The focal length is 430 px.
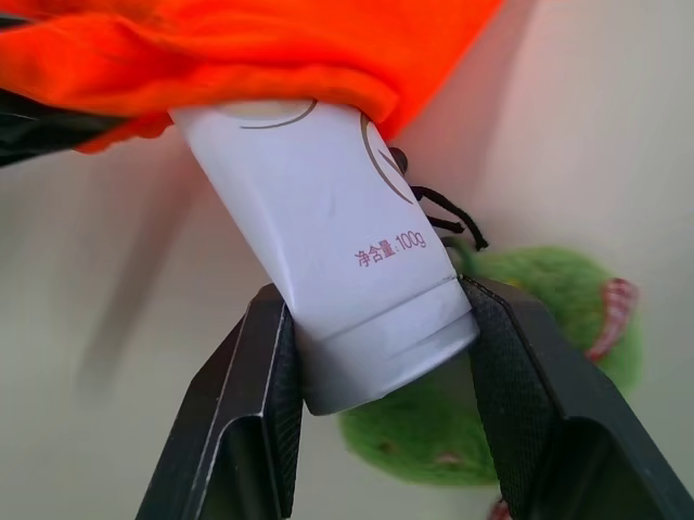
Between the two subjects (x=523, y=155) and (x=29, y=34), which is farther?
(x=523, y=155)

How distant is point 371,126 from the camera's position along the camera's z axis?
0.327 feet

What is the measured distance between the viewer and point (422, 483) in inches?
3.77

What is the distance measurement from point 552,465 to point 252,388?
45 millimetres

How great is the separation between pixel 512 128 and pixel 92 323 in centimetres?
15.7

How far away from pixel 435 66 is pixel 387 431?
0.093 m

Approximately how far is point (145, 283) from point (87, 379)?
1.48 inches

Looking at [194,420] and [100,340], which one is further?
[100,340]

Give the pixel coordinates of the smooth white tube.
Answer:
(325, 260)

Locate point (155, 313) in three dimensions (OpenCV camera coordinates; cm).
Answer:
(-6.3, 1.9, 14.5)

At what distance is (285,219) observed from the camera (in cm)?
8.4

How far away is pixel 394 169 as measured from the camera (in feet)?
0.321

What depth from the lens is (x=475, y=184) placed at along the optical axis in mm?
131

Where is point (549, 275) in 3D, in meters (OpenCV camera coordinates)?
(0.052, 0.004, 0.107)

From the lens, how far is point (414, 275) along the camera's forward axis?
0.272ft

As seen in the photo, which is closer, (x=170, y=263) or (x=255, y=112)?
(x=255, y=112)

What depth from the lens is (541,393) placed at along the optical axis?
61 mm

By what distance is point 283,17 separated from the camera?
0.296 ft
